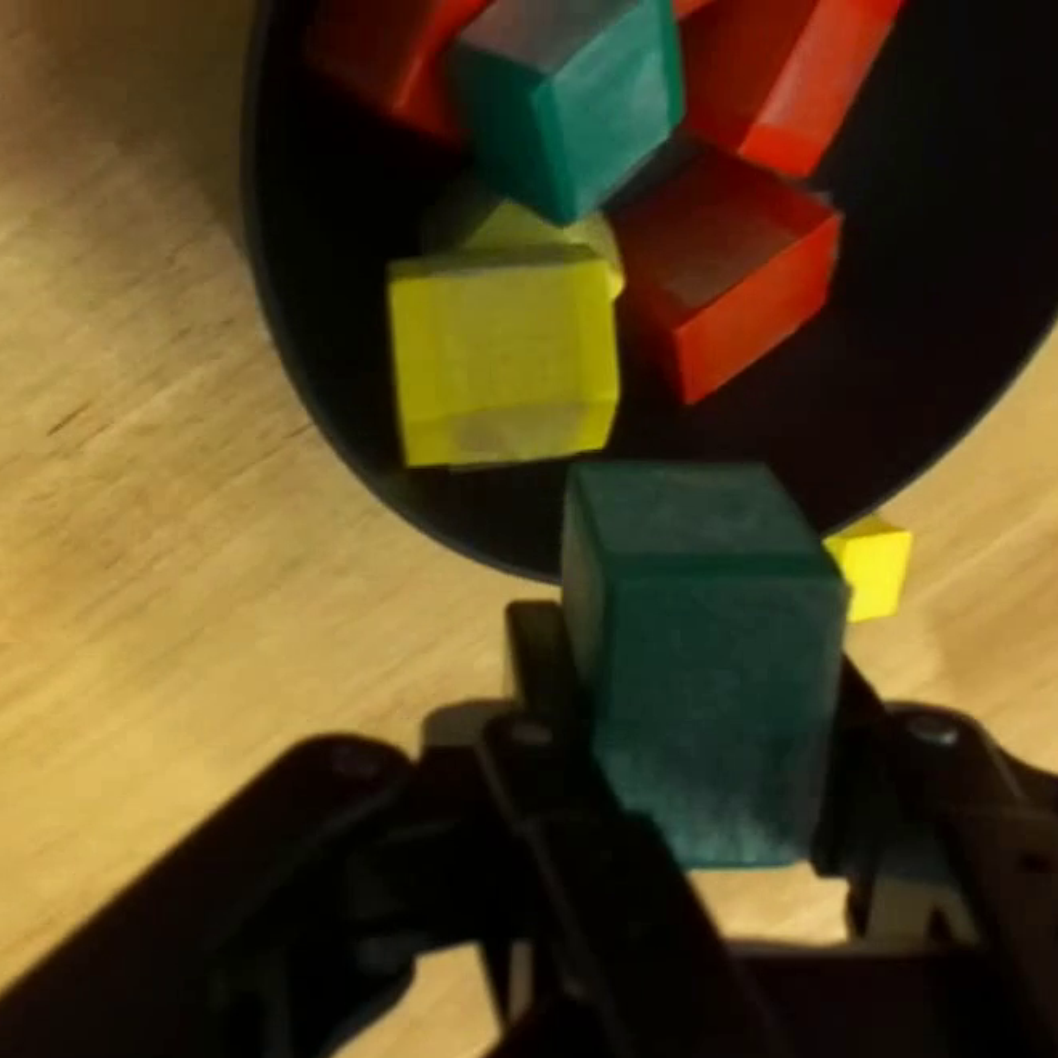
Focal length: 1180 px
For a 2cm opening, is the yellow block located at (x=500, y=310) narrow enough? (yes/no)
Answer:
no
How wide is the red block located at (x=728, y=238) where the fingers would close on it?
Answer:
4.6cm
